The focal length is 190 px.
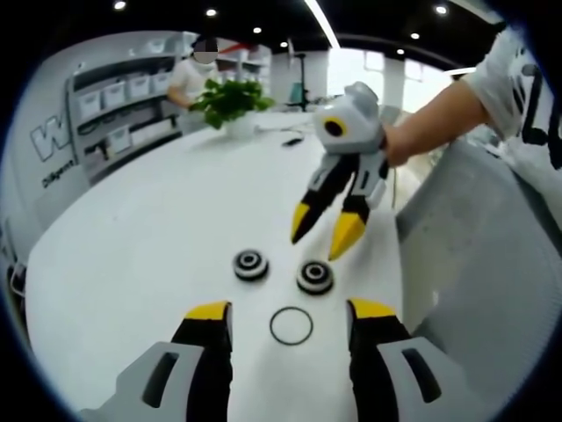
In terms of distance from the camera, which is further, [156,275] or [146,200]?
[146,200]

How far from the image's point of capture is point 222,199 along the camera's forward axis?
0.36m

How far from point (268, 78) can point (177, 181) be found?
4.54 meters

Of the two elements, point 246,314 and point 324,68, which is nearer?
point 246,314

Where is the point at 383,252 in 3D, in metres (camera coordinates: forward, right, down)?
(0.238, 0.138, 0.052)

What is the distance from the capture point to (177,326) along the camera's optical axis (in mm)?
154

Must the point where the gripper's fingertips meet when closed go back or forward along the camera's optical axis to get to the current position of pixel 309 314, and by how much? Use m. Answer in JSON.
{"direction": "forward", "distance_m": 0.060}

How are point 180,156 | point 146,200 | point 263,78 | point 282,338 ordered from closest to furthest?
point 282,338
point 146,200
point 180,156
point 263,78

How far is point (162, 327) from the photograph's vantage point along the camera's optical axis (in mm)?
149

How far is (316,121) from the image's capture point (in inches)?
7.58

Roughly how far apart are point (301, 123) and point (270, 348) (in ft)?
3.82

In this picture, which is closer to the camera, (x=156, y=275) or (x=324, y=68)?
(x=156, y=275)

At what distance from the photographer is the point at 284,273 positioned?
220 millimetres

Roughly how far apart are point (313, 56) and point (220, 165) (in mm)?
5225

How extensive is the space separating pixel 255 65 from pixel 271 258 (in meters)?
4.47

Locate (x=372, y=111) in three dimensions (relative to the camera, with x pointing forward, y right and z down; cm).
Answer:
(16.7, 9.5, -11.6)

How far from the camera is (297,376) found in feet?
0.40

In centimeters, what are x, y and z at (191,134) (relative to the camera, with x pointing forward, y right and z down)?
(107.1, -64.7, -55.4)

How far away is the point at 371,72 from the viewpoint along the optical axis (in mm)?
3367

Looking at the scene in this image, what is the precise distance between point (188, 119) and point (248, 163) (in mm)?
1050

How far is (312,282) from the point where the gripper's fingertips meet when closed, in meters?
0.08

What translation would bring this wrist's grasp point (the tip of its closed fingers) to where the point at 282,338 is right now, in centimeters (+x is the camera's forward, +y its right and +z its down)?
(3.8, -0.8, 6.1)

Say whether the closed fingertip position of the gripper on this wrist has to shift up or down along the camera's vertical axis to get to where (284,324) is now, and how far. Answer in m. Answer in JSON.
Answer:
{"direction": "down", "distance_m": 0.051}

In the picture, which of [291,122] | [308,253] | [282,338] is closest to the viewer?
[282,338]

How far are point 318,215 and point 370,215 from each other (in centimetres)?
13.5

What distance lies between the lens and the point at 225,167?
1.661 ft

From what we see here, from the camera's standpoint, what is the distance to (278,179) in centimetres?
42.3
